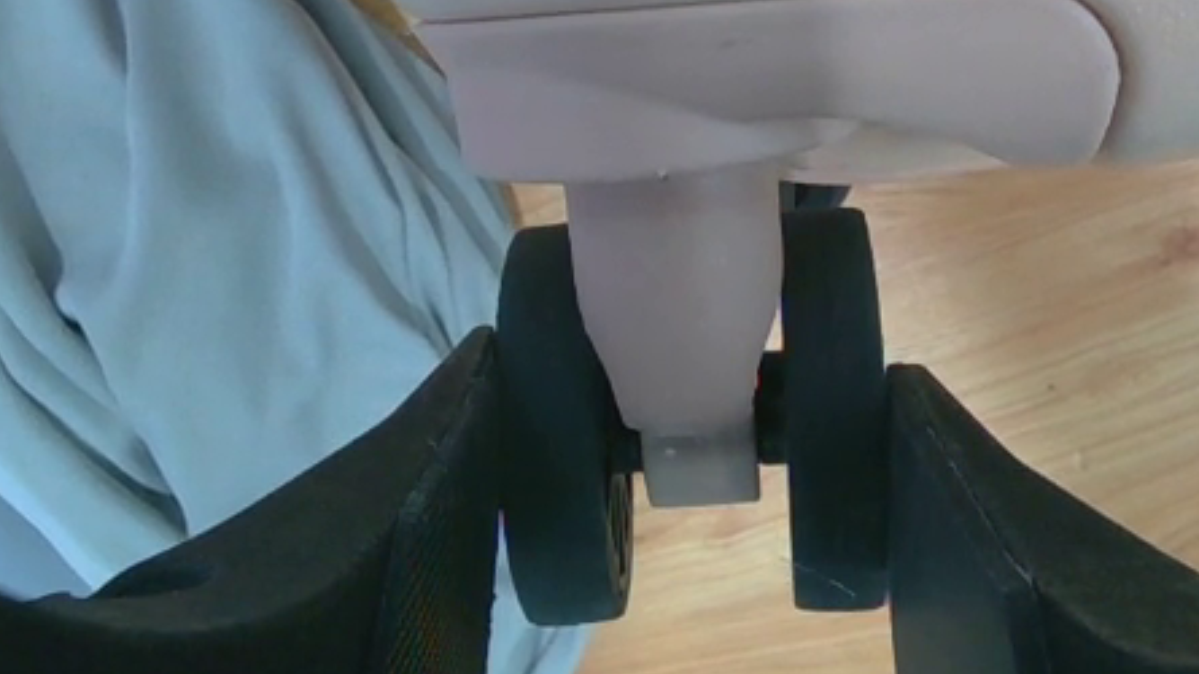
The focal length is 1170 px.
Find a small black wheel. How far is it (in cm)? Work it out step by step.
Position in the image: (569, 510)
Opposite edges: (553, 227), (573, 622)
Span in the image = √((573 − 553)² + (622 − 227)²) = 396 px
Physical span ≈ 4.5 cm
Depth = focal length × physical span ÷ span in the image = 1170 × 4.5 ÷ 396 = 13.3 cm
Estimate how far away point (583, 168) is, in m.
0.10
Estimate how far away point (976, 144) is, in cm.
9.4
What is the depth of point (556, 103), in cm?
9.6
